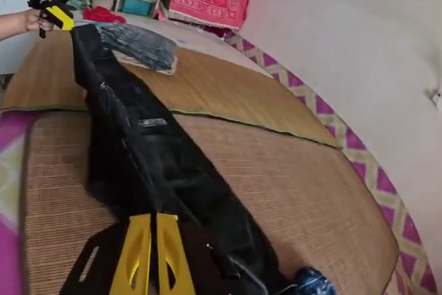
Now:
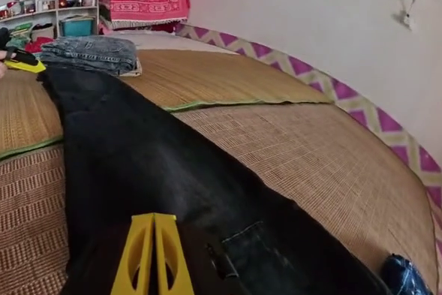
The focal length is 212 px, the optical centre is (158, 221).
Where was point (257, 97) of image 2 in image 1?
[262, 121]
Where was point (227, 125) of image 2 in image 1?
[218, 135]
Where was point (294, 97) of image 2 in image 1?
[299, 131]
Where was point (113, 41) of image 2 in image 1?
[159, 39]
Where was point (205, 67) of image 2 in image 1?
[231, 82]
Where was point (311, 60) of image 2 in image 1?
[334, 105]
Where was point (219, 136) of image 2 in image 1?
[209, 142]
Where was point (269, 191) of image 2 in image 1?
[222, 190]
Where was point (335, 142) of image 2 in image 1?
[315, 179]
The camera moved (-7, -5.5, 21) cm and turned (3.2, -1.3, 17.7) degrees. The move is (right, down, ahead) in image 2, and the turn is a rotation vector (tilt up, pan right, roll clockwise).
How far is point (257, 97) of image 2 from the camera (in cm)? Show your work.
In image 1: (262, 121)
Lens distortion: too large to triangulate
Depth ≈ 97.2 cm
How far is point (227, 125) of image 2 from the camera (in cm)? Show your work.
In image 1: (218, 135)
Lens distortion: too large to triangulate
Depth ≈ 70.6 cm
